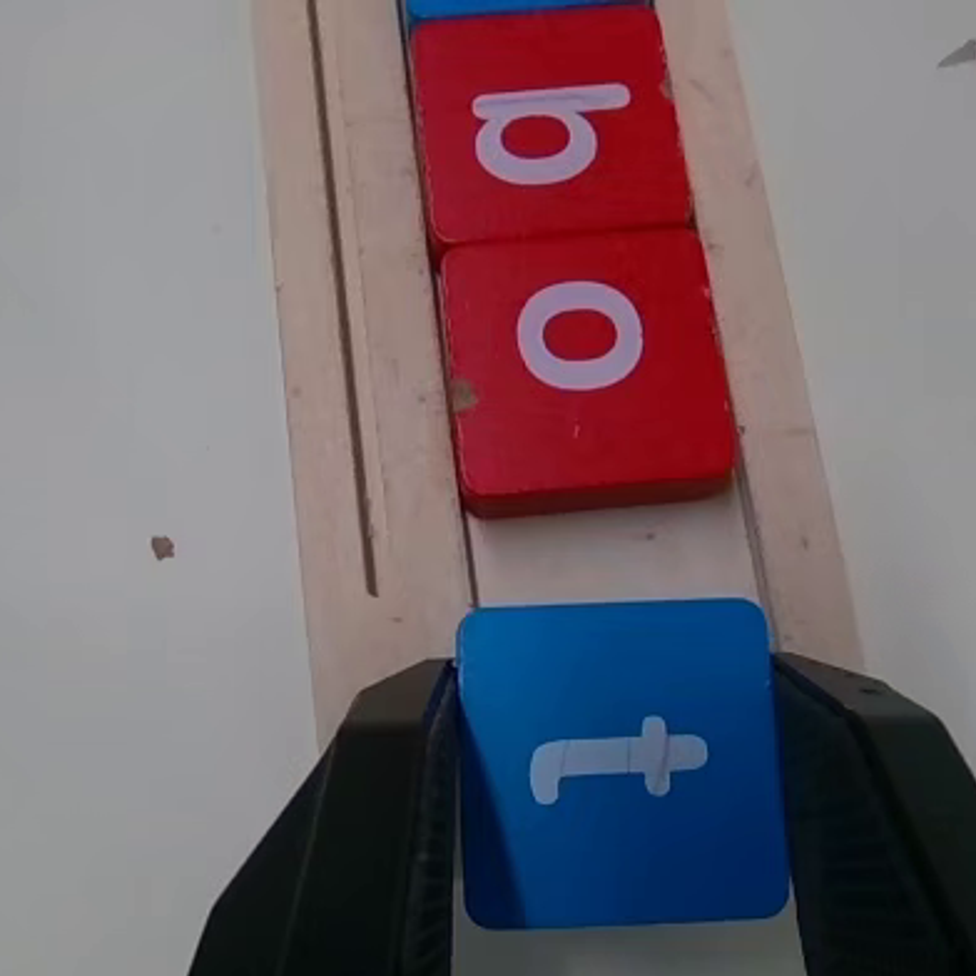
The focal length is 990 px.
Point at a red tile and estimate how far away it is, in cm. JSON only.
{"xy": [588, 392], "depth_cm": 10.9}
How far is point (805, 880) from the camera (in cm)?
8.8
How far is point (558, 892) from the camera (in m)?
0.09
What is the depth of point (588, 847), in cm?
9.0
